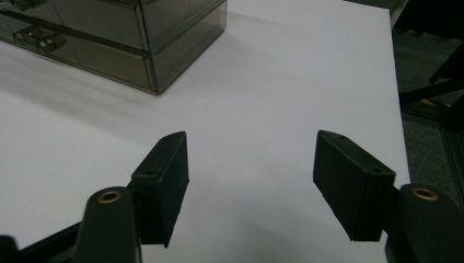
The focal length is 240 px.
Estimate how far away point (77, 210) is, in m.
0.127
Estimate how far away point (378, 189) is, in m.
0.062
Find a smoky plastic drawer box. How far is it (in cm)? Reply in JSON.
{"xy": [134, 41], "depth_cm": 16.2}
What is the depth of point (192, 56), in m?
0.220
